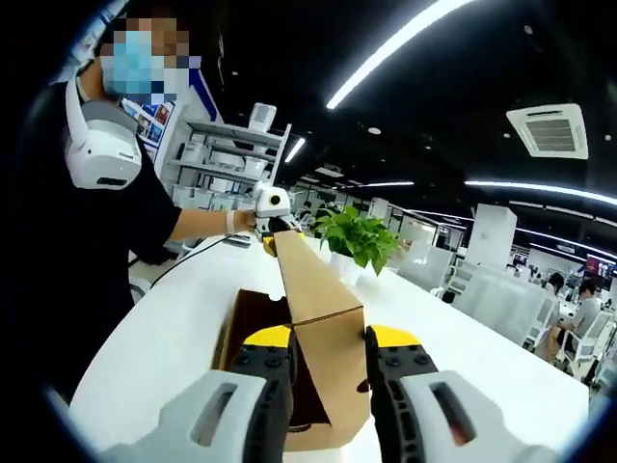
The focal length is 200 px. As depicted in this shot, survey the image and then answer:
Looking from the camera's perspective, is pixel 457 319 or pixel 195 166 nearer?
pixel 457 319

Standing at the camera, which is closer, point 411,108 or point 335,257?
point 335,257

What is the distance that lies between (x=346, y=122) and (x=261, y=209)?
3.414m

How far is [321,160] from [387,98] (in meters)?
3.034

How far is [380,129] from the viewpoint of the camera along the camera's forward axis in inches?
121.71

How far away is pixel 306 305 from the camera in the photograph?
0.113 metres

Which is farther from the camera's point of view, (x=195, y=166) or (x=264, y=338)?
(x=195, y=166)

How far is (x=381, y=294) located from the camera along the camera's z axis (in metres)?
0.830

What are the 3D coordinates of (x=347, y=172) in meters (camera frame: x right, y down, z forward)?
(0.620, -1.653, 5.101)

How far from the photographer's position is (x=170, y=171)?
7.162 feet

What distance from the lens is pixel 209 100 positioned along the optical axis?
249.2 cm

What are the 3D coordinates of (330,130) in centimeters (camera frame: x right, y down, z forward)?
(12.7, -207.6, 364.5)

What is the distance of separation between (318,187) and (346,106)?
8.929ft

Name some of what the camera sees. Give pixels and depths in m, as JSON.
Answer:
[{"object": "table", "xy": [164, 338], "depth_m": 0.246}]

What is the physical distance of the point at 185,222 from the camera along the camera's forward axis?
18.31 inches

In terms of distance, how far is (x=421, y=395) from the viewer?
1.71 inches

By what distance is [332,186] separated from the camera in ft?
17.226

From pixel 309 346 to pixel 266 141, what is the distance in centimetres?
288.2
